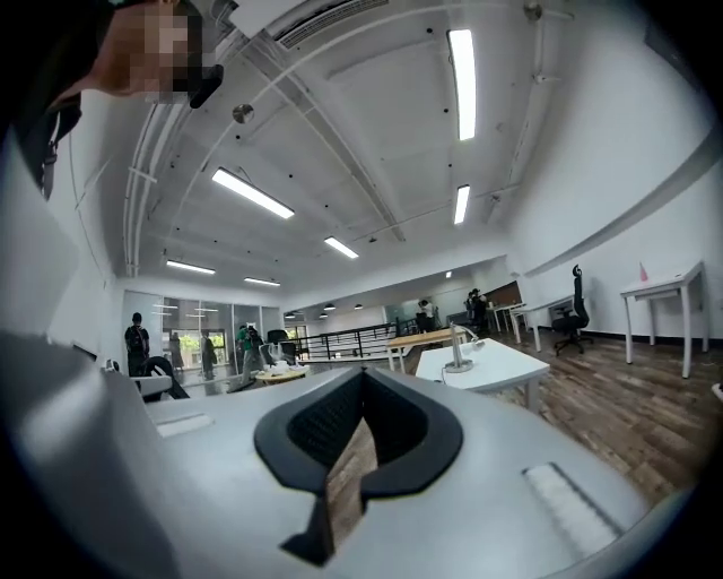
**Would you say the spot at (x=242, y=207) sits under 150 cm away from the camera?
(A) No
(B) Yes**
A

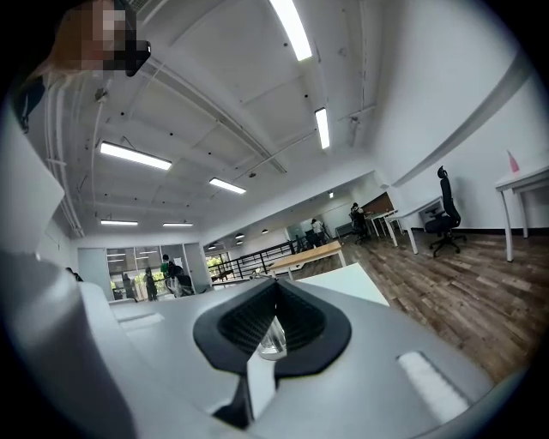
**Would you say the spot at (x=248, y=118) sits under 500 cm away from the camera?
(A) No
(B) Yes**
B

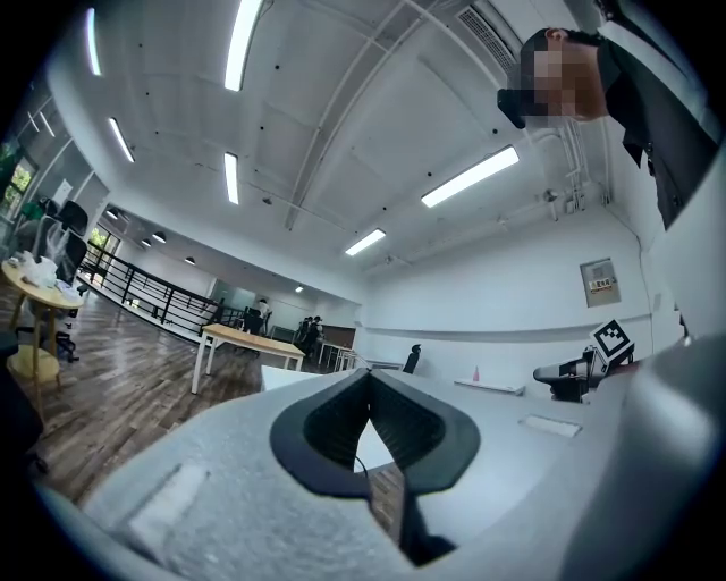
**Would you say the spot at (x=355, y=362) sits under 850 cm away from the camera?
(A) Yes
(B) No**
A

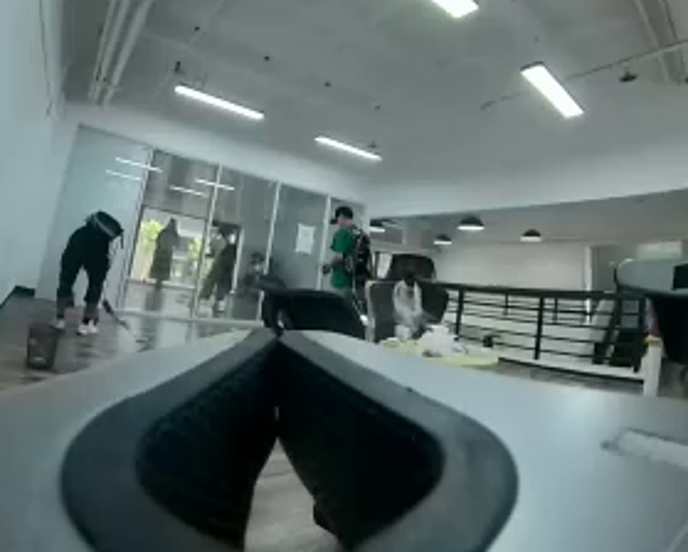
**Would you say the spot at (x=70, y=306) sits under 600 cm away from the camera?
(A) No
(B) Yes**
B

